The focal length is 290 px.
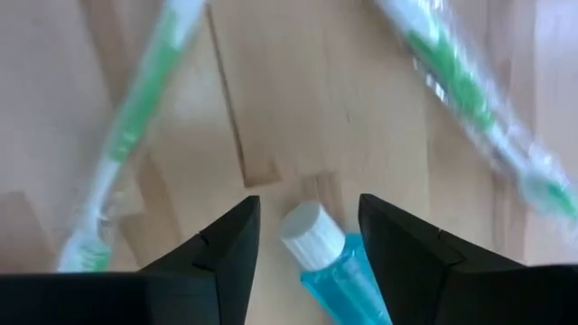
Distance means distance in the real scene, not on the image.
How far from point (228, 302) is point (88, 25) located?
0.110 m

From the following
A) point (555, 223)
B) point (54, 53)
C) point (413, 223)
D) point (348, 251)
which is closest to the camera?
point (413, 223)

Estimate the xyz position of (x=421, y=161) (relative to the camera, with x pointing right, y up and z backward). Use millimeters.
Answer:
(65, 0, -141)

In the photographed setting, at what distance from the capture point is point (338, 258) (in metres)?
0.134

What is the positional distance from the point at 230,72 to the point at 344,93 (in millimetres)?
49

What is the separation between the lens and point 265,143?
12.8 centimetres

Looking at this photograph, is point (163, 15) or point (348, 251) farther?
point (348, 251)

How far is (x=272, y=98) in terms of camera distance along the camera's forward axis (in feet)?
0.407

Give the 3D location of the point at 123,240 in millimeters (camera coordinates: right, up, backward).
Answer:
(-73, -36, -130)

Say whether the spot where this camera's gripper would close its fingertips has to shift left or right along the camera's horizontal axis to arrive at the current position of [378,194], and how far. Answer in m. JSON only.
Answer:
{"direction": "right", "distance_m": 0.034}

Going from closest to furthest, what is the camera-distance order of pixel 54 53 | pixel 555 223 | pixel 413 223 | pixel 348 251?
pixel 413 223, pixel 54 53, pixel 348 251, pixel 555 223

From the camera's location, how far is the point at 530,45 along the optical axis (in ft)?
0.443

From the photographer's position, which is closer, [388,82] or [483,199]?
[388,82]

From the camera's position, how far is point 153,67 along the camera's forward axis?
0.114m

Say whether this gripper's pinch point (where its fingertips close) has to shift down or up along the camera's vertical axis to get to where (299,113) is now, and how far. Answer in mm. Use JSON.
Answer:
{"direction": "up", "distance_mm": 39}

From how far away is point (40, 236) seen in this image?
4.89 inches

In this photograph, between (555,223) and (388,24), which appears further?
(555,223)

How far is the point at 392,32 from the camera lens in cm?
12.4

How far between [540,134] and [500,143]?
27 mm

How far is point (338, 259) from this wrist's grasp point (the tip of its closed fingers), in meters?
0.038

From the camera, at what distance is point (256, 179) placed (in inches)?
5.17

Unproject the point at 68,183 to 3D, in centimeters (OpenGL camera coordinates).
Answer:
(-9.1, -1.0, -12.1)

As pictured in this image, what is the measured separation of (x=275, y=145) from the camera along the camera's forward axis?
0.129 metres

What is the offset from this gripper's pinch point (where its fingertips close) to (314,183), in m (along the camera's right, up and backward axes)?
(0.002, 0.008, -0.027)

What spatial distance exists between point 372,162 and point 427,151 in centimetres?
2.8

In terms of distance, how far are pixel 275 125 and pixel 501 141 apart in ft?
0.358

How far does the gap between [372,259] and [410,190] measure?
0.182 ft
